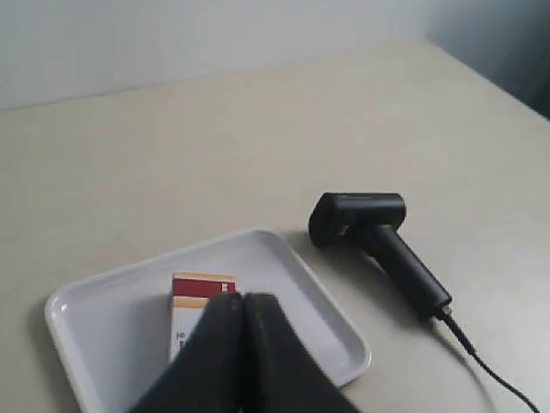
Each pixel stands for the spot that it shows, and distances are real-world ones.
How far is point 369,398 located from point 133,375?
20.8 cm

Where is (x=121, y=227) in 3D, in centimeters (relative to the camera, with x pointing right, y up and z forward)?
(-16.4, -2.2, 60.5)

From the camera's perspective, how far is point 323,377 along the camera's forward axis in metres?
0.087

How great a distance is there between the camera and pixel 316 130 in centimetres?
82.7

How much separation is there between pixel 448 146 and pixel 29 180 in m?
0.589

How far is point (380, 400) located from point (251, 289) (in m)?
0.157

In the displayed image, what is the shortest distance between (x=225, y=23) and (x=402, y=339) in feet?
1.621

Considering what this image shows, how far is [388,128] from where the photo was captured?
87.2 centimetres

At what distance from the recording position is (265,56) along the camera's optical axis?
0.900 meters

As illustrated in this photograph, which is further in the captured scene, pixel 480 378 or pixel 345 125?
pixel 345 125

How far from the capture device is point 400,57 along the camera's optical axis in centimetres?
106.4

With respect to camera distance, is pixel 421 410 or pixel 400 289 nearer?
pixel 421 410

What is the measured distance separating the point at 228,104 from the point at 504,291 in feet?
1.429

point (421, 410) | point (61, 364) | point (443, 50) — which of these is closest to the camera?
point (61, 364)

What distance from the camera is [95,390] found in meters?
0.468

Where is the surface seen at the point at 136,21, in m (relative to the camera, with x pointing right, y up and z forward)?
(-0.178, 0.238, 0.722)

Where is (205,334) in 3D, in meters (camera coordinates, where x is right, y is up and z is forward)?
(-0.012, -0.021, 0.097)

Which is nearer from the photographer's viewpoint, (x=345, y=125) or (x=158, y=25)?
(x=158, y=25)

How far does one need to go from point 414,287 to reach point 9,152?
1.565 ft

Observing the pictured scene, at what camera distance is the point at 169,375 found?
8.4 centimetres

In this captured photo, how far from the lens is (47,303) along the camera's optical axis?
50.5 centimetres

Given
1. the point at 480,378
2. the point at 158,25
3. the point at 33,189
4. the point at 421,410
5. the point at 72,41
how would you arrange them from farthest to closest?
the point at 158,25 > the point at 72,41 > the point at 33,189 > the point at 480,378 > the point at 421,410

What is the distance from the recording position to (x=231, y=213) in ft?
2.166
